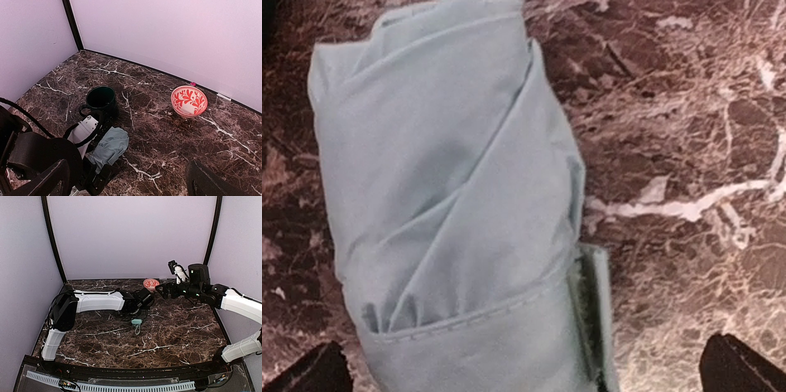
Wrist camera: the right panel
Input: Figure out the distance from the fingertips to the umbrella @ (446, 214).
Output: Roughly 45 millimeters.
